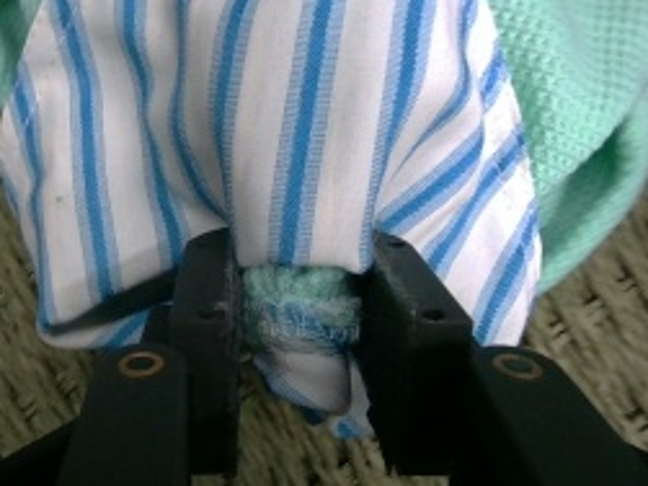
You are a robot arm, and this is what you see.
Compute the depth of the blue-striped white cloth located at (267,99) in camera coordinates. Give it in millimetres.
84 mm

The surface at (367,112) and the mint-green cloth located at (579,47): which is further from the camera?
the mint-green cloth located at (579,47)

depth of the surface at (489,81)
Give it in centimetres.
9.9 cm

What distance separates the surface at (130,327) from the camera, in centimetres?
9.7 cm

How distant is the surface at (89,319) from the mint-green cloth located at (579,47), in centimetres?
11.4 cm

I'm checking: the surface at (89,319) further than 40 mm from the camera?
yes

